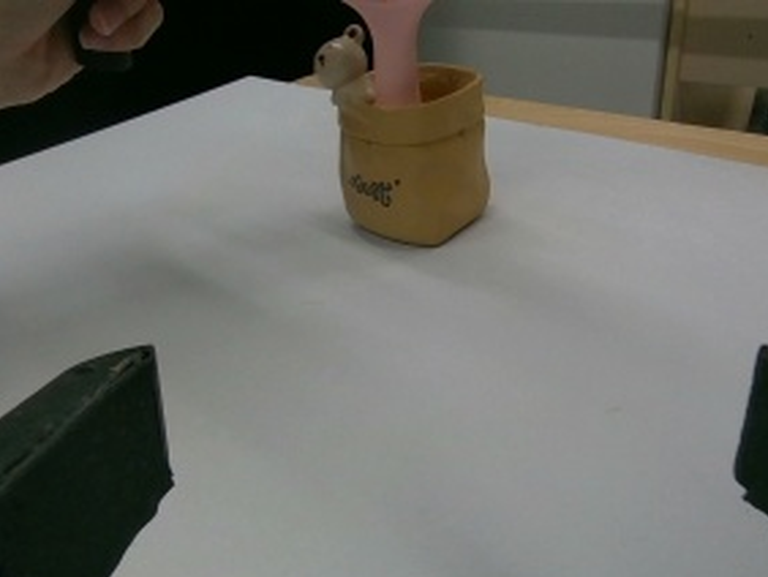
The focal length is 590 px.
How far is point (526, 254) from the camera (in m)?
0.30
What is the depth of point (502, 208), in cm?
34.7
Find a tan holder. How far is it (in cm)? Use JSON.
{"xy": [415, 153], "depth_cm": 28.9}
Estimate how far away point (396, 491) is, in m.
0.20
